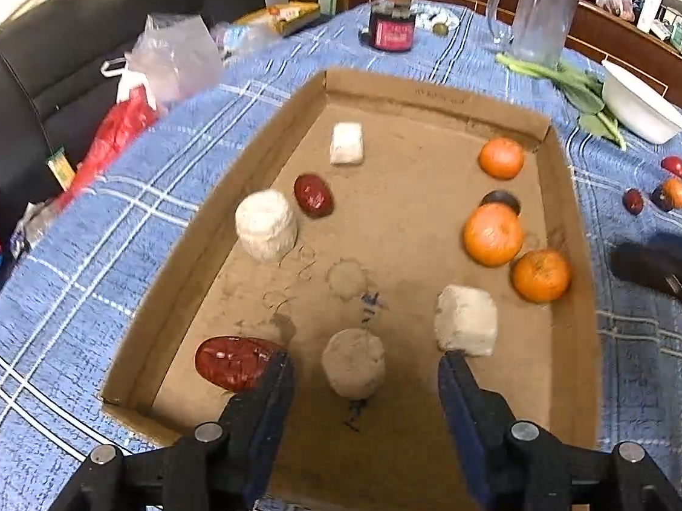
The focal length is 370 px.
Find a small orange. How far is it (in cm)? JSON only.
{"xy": [491, 233], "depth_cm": 19.9}
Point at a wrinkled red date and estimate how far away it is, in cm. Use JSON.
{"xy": [313, 194], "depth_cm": 21.9}
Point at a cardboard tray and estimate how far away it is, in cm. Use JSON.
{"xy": [373, 266], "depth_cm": 21.0}
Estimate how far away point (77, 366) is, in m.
0.15
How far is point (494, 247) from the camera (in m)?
0.20
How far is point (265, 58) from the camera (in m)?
0.36
